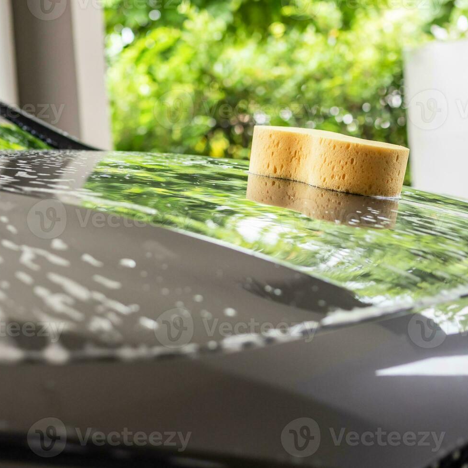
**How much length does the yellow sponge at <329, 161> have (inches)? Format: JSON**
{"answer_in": 7.3}

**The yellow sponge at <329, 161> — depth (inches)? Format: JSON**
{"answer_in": 39.8}

